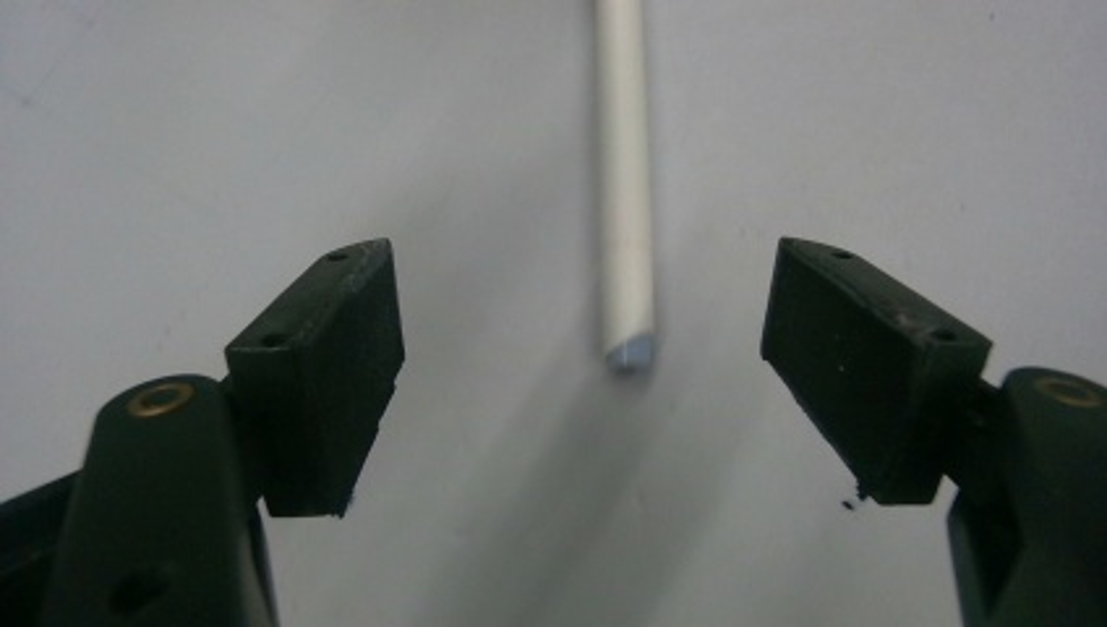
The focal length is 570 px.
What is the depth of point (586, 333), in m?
0.147
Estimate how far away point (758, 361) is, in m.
0.143
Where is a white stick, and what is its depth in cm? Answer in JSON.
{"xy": [625, 150], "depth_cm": 15.0}
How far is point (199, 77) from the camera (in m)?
0.168
